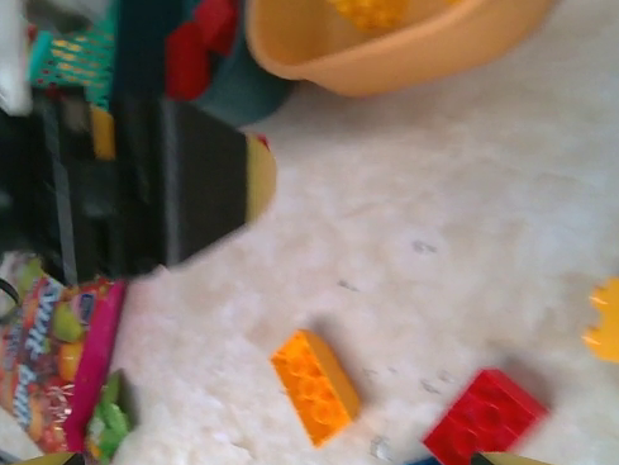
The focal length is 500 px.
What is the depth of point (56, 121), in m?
0.150
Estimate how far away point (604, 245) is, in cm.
21.5
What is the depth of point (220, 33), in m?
0.368
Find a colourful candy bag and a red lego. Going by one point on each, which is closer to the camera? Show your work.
Colourful candy bag: at (55, 352), depth ≈ 47.4 cm
Red lego: at (494, 413), depth ≈ 21.8 cm
Comparison: 21.8 < 47.4
Closer to the camera: red lego
